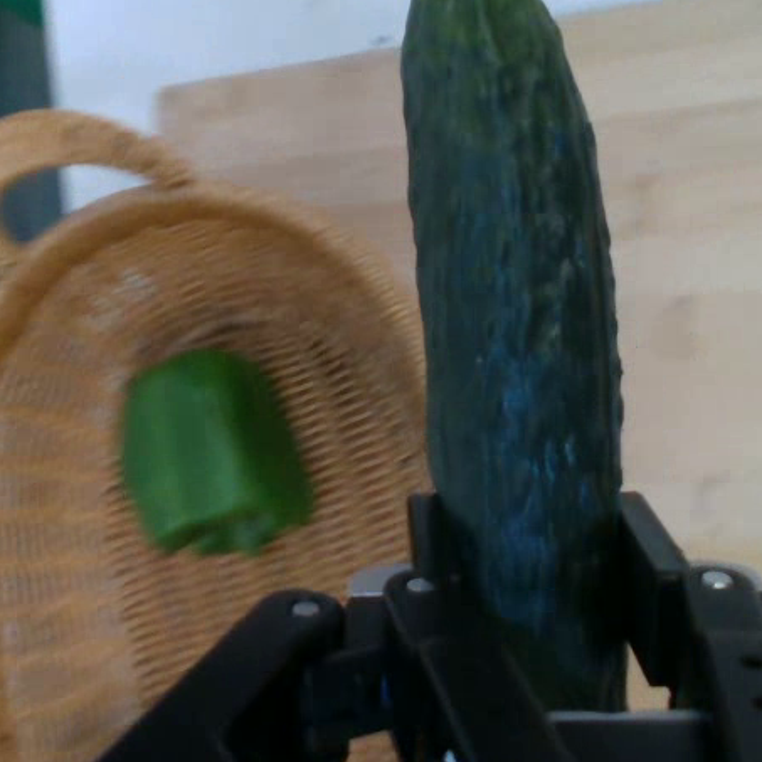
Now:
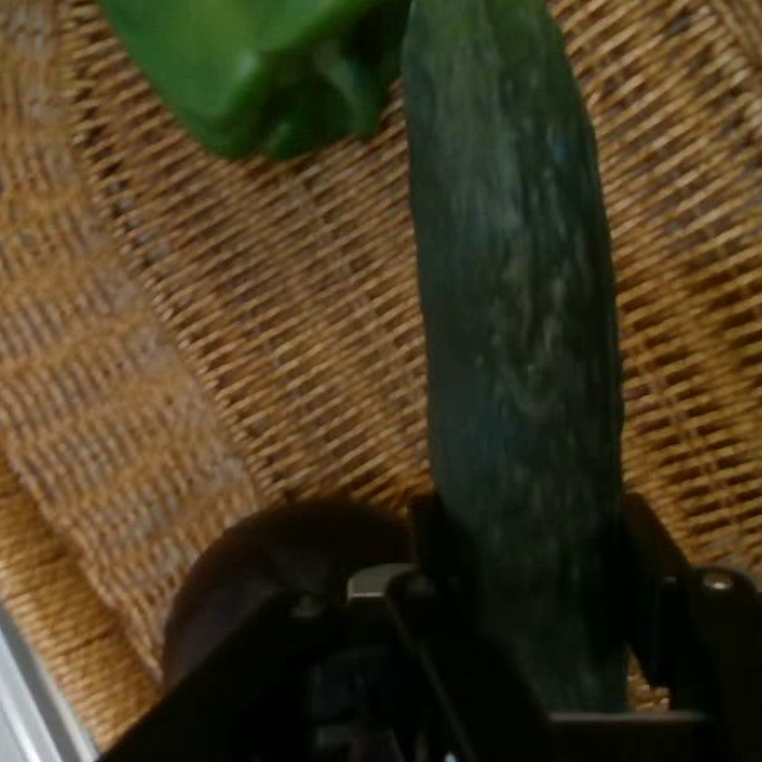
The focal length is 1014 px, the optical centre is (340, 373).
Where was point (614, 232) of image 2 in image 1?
hidden
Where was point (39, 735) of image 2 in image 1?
out of view
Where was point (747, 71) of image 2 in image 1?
hidden
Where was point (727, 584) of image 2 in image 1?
on the gripper
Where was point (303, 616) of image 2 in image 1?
on the gripper
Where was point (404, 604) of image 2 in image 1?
on the gripper
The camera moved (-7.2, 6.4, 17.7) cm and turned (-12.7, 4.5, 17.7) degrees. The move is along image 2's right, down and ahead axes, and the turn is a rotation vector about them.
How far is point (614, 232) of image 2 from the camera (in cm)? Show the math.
Match in image 1: hidden, so can't triangulate
Estimated depth ≈ 26.5 cm
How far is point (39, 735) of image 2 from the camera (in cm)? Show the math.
Match in image 1: out of view, so can't triangulate
Estimated depth ≈ 39.2 cm
